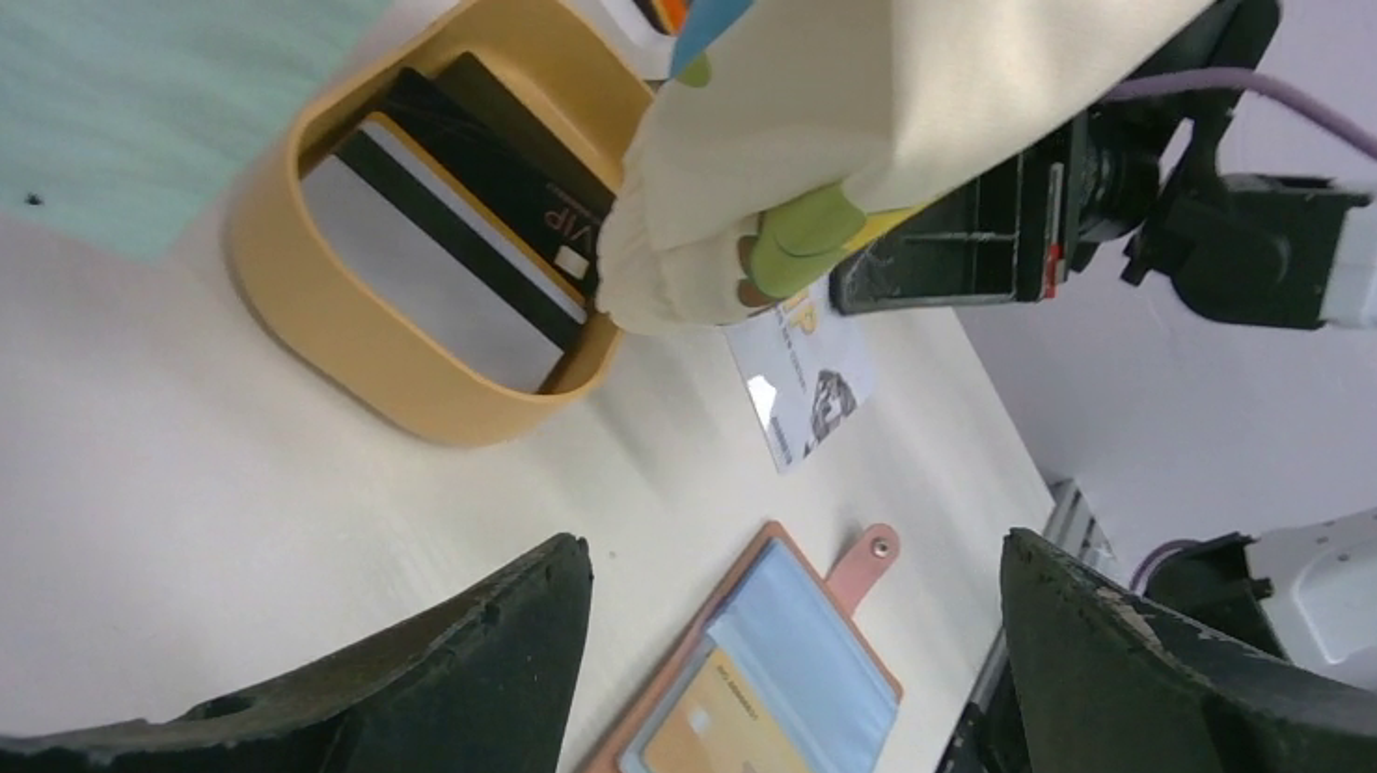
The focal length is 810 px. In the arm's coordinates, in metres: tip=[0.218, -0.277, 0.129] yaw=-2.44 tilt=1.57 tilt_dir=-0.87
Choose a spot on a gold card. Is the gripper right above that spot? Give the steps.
Gold card: at (727, 764)
Going straight down, the gripper lands at: (449, 714)
Gap right in the picture ≈ 0.097 m
Gap up in the picture ≈ 0.010 m (measured parallel to the ground, though from here the point appears below the landing spot)
Picture right, in the arm's axes = (cos(yaw), sin(yaw)) = (cos(-2.44), sin(-2.44)) = (-0.764, -0.645)
Picture up, in the arm's axes = (-sin(yaw), cos(yaw)) = (0.645, -0.764)
Move = gap right × picture right + gap up × picture up = 0.097 × (-0.764, -0.645) + 0.010 × (0.645, -0.764) = (-0.068, -0.070) m
New position = tip + move = (0.218, -0.277) + (-0.068, -0.070) = (0.150, -0.347) m
Length of the move = √((-0.068)² + (-0.070)²) = 0.098 m
Lined up (within 0.02 m)? 0.098 ≥ 0.02, so no
